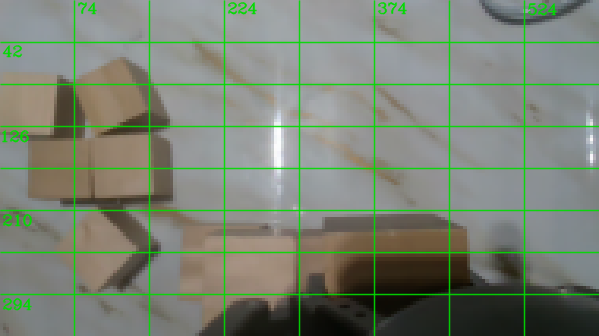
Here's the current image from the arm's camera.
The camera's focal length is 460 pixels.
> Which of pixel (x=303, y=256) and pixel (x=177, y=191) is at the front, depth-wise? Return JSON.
{"estimate": "pixel (x=303, y=256)"}
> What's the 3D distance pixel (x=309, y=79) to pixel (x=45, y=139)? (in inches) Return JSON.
{"estimate_in": 9.1}
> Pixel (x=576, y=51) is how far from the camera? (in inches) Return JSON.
{"estimate_in": 16.1}
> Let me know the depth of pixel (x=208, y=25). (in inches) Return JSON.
{"estimate_in": 16.8}
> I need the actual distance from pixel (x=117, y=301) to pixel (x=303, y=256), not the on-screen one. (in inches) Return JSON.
{"estimate_in": 8.2}
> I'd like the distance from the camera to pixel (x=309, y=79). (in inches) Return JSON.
{"estimate_in": 16.5}
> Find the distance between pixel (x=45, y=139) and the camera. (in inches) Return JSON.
{"estimate_in": 15.4}
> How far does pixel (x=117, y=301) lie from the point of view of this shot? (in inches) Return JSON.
{"estimate_in": 16.2}
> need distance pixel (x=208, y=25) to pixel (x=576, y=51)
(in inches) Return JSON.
{"estimate_in": 13.1}
